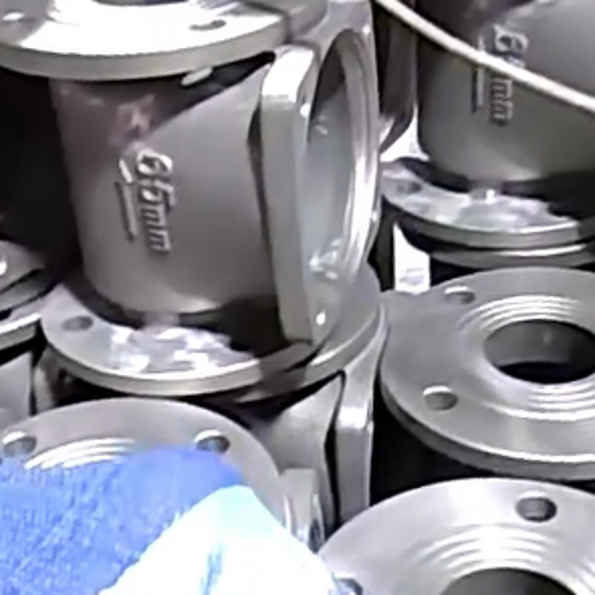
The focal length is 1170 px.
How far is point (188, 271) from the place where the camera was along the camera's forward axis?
0.610 m

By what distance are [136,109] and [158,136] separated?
2.0 cm

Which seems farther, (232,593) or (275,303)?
(275,303)

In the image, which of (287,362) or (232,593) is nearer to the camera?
(232,593)

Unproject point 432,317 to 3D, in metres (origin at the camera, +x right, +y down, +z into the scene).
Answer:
(0.079, 0.012, 0.688)

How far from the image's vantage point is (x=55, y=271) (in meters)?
0.693

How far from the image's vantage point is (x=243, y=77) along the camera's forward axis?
1.831ft

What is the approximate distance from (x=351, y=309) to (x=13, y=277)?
7.80 inches

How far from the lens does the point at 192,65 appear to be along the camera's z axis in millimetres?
539

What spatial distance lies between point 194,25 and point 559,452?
270 millimetres

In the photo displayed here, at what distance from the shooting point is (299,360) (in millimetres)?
630

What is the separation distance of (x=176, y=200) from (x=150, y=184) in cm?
1.6

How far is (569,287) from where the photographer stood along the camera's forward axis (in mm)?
693

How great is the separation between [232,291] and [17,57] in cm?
16.0

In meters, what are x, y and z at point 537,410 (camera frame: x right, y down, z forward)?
(0.122, 0.057, 0.600)

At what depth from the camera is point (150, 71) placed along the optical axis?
0.533 metres

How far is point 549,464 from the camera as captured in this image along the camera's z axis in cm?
56.4

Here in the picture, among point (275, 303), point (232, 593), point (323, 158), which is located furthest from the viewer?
point (323, 158)

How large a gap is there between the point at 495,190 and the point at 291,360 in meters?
0.201

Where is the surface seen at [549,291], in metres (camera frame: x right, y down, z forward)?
(0.146, -0.004, 0.680)

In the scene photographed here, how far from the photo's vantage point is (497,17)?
689mm

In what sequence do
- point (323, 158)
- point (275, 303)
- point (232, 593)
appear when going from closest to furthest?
1. point (232, 593)
2. point (275, 303)
3. point (323, 158)
